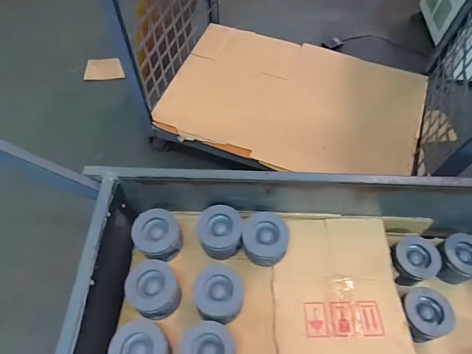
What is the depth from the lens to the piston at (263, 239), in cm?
66.7
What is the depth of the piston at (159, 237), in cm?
67.6
